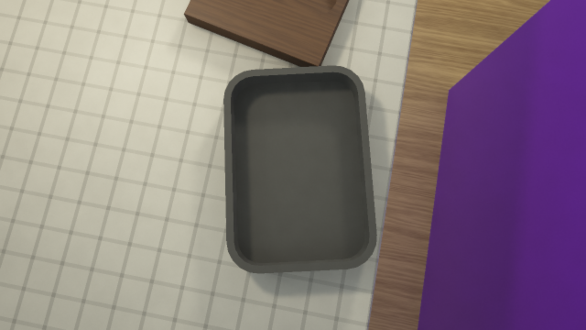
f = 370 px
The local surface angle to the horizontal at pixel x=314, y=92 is 0 degrees.
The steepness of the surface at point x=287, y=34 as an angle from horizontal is 0 degrees.
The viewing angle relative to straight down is 9 degrees.
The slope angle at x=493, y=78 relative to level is 90 degrees.
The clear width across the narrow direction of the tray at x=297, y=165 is 0.14 meters.
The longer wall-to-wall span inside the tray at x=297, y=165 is 0.20 meters.
